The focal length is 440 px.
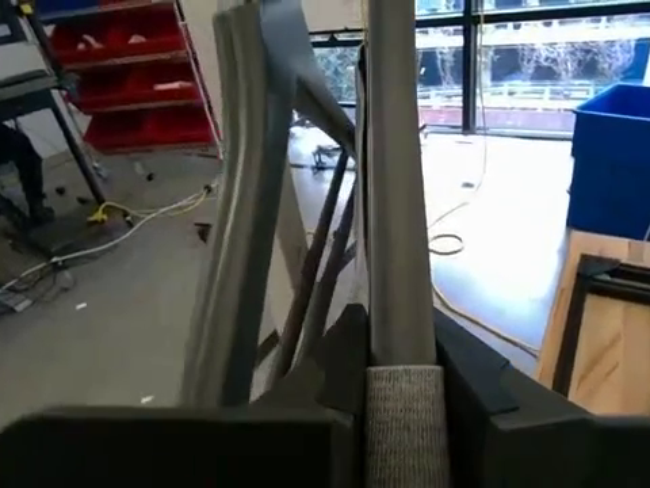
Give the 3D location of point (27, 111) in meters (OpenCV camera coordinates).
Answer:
(-1.673, -0.745, 2.560)

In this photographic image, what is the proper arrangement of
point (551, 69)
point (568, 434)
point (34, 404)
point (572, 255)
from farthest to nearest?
point (551, 69)
point (34, 404)
point (572, 255)
point (568, 434)

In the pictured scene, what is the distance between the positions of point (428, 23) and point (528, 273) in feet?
6.54

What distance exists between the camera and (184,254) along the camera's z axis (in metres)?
2.60

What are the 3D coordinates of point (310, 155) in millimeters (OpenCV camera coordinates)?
(-106, -695, 3462)

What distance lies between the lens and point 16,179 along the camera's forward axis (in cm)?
305.3

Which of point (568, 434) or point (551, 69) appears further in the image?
point (551, 69)

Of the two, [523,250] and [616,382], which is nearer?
[616,382]

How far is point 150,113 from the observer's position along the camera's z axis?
3355 millimetres

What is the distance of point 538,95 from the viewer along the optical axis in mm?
2968

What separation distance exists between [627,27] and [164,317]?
10.283ft

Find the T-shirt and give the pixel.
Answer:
(400, 395)

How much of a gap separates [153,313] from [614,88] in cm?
253.7

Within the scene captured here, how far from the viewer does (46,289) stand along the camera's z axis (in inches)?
99.33

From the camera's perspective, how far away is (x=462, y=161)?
3.06 m

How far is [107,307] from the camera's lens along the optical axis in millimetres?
2292

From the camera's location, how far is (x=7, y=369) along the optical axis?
2032 mm

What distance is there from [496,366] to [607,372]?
0.61 m
